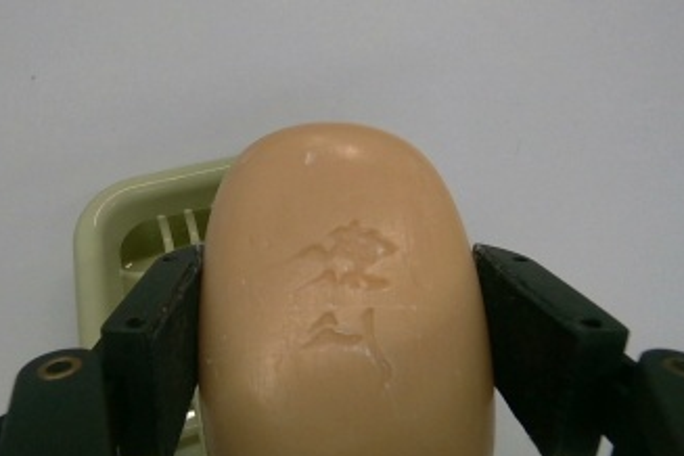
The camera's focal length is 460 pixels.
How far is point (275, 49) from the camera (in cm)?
21.0
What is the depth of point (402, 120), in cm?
19.4
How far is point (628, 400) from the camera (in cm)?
6.4
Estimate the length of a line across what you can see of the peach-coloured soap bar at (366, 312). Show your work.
Real size ≈ 5.2 cm
Endpoints: (201, 312), (482, 312)
Apparent size = 482 - 201 = 281 px
